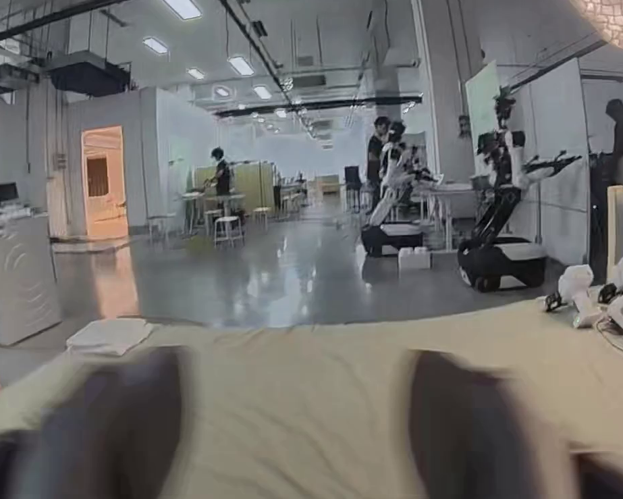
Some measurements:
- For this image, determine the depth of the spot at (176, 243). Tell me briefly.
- The spot at (176, 243) lies at roughly 610 cm from the camera.
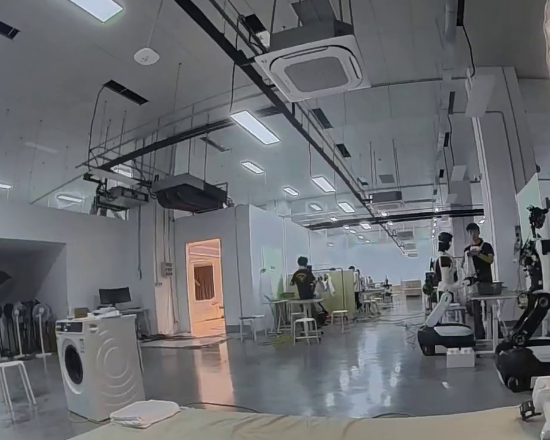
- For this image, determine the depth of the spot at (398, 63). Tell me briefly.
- The spot at (398, 63) lies at roughly 594 cm from the camera.
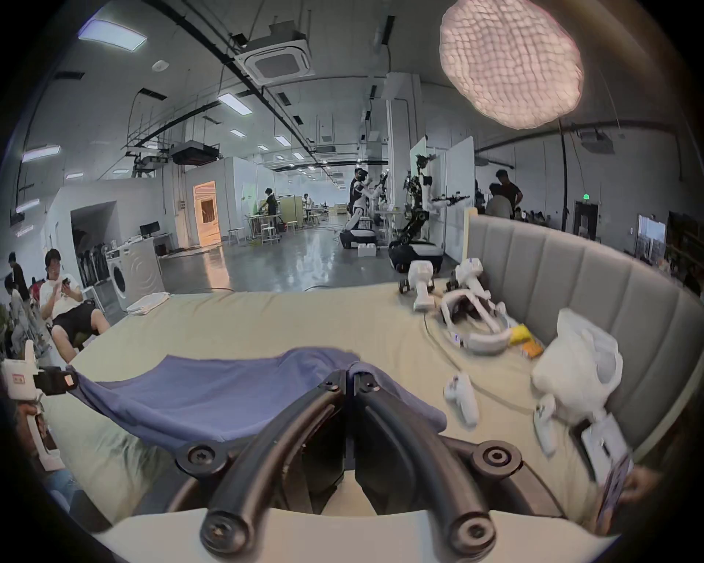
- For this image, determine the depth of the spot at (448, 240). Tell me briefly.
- The spot at (448, 240) lies at roughly 307 cm from the camera.
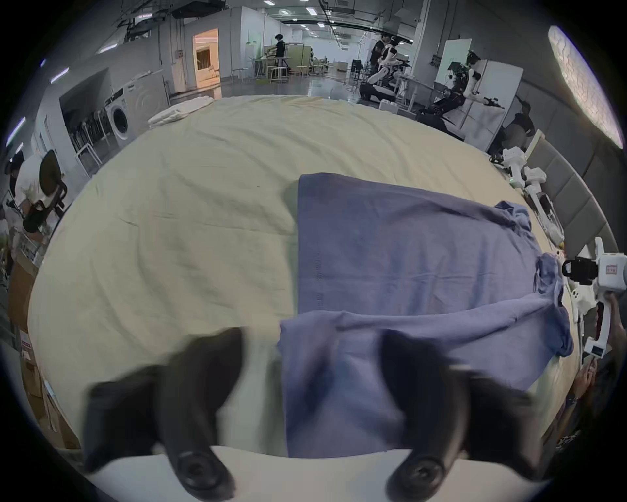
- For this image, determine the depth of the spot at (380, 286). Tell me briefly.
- The spot at (380, 286) lies at roughly 17 cm from the camera.
